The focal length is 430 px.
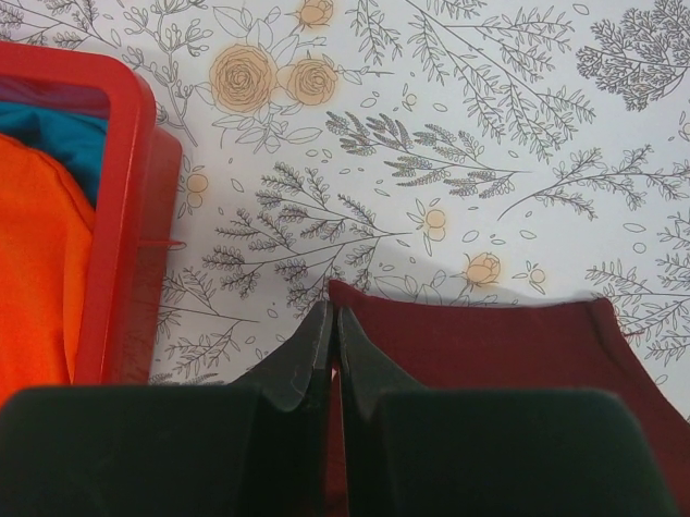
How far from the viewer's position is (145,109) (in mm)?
171

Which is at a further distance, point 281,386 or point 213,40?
point 213,40

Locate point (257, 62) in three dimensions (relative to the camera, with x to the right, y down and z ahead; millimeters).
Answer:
(-50, -112, 243)

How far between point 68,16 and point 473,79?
0.241 m

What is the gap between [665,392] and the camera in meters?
0.231

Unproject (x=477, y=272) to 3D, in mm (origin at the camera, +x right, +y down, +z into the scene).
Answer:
(73, 8, 237)

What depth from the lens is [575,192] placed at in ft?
0.760

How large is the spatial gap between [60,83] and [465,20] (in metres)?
0.201

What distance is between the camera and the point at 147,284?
224 millimetres

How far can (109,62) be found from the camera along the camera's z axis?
168 mm

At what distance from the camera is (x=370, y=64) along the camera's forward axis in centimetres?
23.8

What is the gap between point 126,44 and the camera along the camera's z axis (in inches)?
9.77

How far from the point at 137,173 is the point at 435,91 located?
0.523ft

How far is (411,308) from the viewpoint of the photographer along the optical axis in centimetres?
23.6

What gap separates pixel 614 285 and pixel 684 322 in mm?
41

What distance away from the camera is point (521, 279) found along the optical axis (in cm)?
23.5

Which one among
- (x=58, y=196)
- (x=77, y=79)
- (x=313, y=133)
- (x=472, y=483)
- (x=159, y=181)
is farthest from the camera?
(x=313, y=133)

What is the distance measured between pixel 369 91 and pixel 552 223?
0.406 ft

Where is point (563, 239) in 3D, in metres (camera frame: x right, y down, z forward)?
(0.118, -0.010, 0.233)

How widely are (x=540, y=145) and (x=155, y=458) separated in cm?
24.7

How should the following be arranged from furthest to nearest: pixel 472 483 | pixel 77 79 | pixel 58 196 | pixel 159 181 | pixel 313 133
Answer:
pixel 313 133
pixel 159 181
pixel 58 196
pixel 77 79
pixel 472 483

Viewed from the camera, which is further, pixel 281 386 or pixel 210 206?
pixel 210 206

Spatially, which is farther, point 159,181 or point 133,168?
point 159,181
